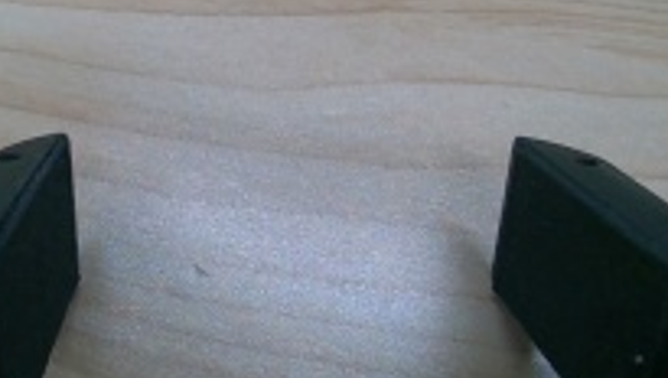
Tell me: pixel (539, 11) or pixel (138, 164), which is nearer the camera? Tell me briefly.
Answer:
Pixel (138, 164), by the look of it.
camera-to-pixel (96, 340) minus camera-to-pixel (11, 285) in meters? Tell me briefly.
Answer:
0.035 m farther.
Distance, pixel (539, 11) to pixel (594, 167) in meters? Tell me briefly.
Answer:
That's roughly 0.058 m.
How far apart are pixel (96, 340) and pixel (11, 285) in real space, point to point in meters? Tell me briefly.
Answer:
It's about 0.038 m.
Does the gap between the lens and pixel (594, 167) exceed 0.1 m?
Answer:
nope
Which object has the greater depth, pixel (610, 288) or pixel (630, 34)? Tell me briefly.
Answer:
Pixel (630, 34) is further.
